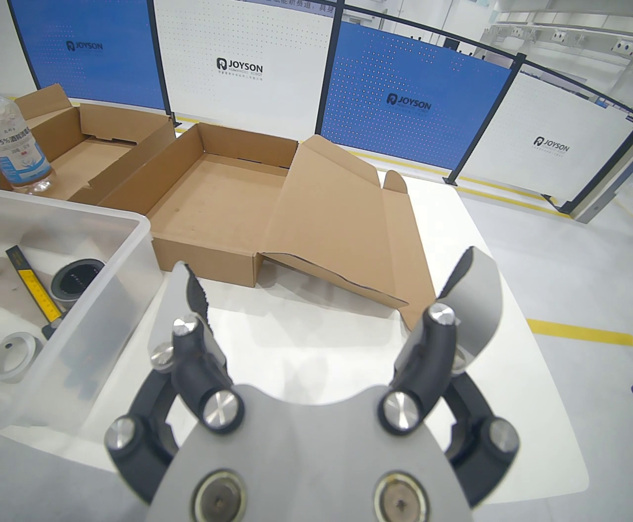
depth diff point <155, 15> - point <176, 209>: 4.5 ft
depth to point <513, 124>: 6.6 ft
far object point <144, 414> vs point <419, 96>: Point <419, 96>
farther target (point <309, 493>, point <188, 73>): Point <188, 73>
